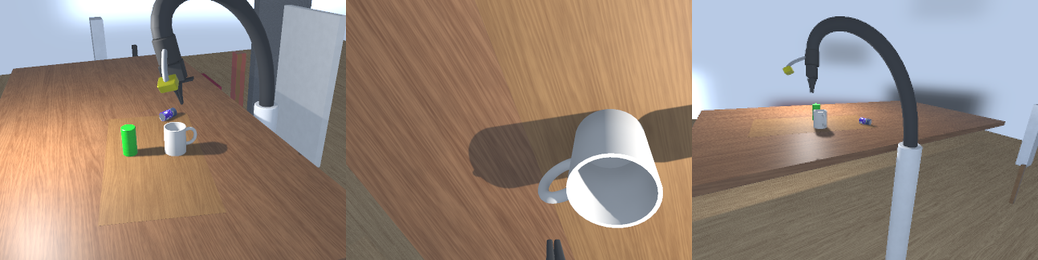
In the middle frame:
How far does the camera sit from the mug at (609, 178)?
25.8 centimetres.
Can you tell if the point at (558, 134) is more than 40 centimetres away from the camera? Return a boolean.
False
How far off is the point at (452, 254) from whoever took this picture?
41.0 centimetres.
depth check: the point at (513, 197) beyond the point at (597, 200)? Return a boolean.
True
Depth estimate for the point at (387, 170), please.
36.9 centimetres.
